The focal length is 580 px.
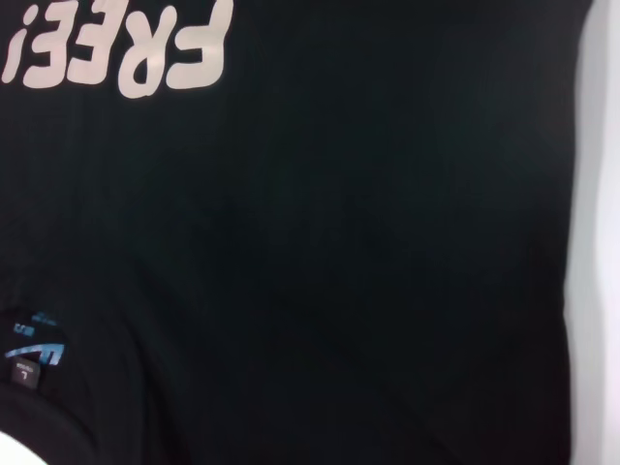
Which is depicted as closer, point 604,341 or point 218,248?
point 604,341

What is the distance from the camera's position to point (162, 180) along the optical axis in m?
0.28

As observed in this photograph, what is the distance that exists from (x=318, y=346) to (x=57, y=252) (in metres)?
0.16

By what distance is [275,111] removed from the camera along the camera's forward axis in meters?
0.26

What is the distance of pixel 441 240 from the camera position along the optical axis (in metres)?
0.21

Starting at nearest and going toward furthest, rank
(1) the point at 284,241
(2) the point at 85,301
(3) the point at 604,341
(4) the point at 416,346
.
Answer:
1. (3) the point at 604,341
2. (4) the point at 416,346
3. (1) the point at 284,241
4. (2) the point at 85,301

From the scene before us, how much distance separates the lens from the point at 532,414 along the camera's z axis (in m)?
0.19

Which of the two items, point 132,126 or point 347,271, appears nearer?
point 347,271

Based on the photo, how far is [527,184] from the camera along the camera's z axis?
0.665ft

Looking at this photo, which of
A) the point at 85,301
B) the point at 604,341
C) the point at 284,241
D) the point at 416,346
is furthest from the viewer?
the point at 85,301

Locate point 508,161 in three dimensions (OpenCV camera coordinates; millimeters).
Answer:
(68, -26, 208)

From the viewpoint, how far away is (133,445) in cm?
25.9

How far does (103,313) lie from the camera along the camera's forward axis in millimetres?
284

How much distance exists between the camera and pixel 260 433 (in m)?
0.23

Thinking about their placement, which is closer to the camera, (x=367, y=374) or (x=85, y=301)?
(x=367, y=374)

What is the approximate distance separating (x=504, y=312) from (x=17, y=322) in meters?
0.25

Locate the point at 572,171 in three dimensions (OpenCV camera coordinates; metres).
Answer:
(0.085, -0.021, 0.197)

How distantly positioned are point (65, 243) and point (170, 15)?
13.0 centimetres

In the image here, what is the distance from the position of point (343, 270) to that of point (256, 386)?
5.9cm

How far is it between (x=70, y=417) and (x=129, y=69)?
177 mm

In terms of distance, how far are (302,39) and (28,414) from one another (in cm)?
22.5

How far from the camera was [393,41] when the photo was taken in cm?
23.9

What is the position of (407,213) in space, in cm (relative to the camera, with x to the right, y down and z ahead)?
(3.5, -0.8, 22.2)
